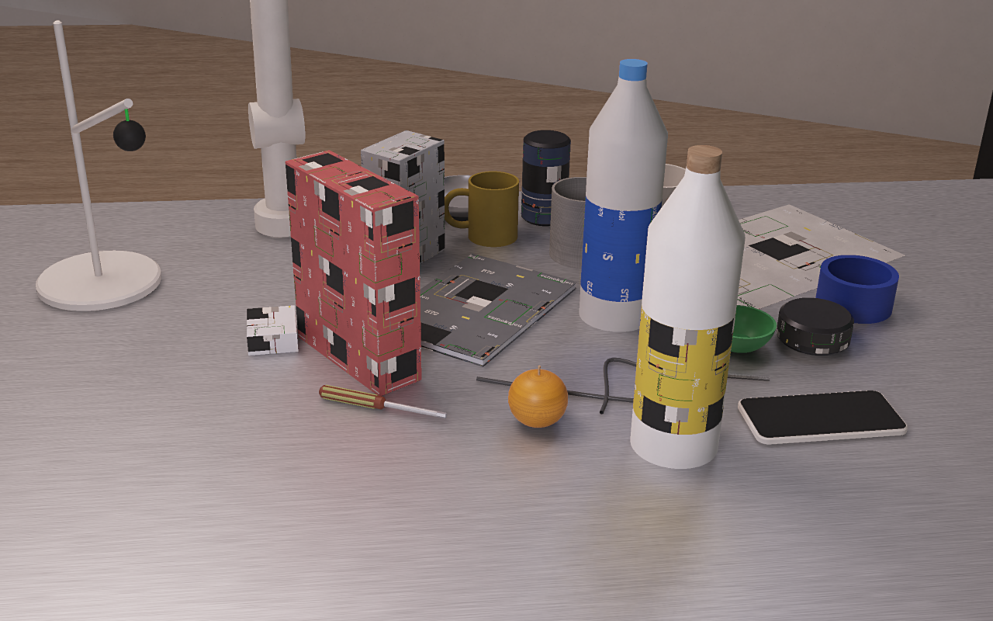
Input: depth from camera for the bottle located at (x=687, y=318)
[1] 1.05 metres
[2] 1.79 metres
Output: 1
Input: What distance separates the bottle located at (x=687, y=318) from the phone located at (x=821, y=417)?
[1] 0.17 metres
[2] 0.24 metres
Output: 2
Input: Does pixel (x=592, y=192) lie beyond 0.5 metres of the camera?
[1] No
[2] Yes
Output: 2
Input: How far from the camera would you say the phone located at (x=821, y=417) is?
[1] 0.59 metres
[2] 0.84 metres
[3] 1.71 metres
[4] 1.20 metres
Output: 4
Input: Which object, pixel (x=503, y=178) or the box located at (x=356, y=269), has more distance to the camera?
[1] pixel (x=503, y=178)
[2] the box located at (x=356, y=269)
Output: 1
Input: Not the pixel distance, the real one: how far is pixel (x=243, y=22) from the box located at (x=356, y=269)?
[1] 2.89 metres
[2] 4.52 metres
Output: 2
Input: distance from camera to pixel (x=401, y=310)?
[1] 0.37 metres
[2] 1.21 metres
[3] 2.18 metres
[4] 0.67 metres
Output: 2
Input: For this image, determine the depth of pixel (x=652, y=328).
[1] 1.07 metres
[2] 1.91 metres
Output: 1
